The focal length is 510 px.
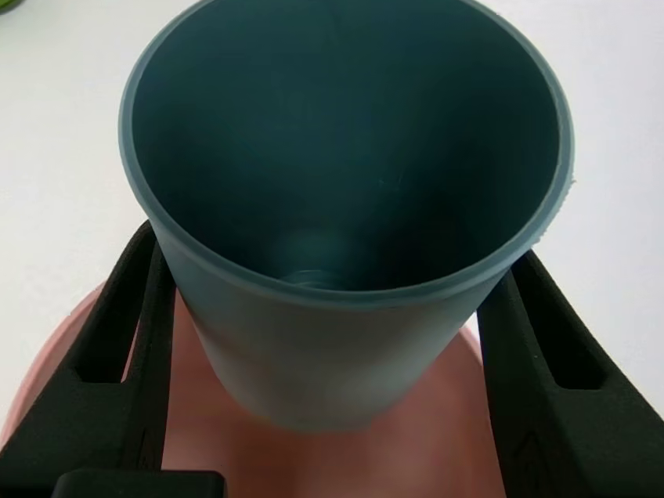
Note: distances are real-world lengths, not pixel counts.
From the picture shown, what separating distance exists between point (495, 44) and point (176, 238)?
71 millimetres

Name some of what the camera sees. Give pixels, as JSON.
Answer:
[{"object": "grey-blue cylindrical cup", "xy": [317, 355]}]

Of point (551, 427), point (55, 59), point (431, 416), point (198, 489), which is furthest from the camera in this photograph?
point (55, 59)

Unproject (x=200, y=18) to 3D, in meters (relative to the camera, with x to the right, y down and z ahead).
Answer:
(-0.026, -0.046, 0.098)

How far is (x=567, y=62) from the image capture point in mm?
342

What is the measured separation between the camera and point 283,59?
0.116 m

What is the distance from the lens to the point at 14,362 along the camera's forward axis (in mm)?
232

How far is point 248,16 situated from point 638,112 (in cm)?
29.5

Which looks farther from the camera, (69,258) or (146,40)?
(146,40)

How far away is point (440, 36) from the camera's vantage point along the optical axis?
108 millimetres

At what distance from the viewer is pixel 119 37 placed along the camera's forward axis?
13.63 inches

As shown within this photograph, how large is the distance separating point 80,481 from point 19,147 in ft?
0.995

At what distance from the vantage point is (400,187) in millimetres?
140

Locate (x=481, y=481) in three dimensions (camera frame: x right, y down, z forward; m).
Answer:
(0.045, 0.071, 0.159)

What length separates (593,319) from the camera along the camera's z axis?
256 mm

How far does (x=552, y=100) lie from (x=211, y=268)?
0.062 meters

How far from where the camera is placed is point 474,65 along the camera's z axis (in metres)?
0.106

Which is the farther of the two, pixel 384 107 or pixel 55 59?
pixel 55 59
